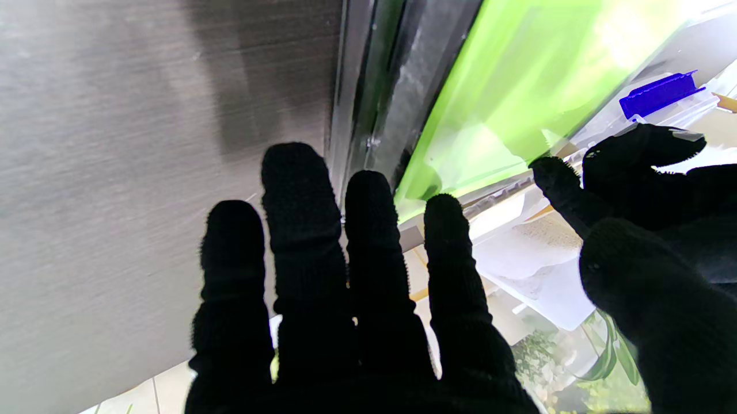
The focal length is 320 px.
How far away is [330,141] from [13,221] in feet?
0.399

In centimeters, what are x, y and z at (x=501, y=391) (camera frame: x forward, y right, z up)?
(8.1, 3.3, -4.9)

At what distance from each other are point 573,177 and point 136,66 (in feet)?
0.660

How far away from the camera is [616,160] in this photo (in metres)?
0.170

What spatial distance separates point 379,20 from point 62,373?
0.326 metres

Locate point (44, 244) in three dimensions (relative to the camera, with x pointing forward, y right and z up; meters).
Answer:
(0.125, -0.135, -0.017)

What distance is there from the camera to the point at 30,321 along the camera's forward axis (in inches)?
6.36

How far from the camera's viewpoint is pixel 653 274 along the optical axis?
0.224ft

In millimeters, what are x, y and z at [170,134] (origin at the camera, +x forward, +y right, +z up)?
(114, -75, 25)

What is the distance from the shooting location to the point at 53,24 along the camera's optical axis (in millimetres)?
73

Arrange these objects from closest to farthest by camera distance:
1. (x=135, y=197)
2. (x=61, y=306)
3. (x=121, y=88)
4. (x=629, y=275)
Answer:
(x=629, y=275)
(x=121, y=88)
(x=135, y=197)
(x=61, y=306)

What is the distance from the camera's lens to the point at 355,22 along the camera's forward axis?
0.358 ft

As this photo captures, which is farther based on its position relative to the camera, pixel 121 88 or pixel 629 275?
pixel 121 88

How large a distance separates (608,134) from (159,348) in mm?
488

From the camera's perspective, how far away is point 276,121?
135mm

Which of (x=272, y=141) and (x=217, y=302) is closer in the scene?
(x=217, y=302)

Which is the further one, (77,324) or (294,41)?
(77,324)

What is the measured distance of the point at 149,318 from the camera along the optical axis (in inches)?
9.02

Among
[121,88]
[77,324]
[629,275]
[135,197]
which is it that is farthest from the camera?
[77,324]

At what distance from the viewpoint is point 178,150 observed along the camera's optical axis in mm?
122

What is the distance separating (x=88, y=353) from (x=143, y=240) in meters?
0.151

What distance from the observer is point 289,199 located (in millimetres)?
83

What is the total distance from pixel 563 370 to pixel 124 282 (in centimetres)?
45.4
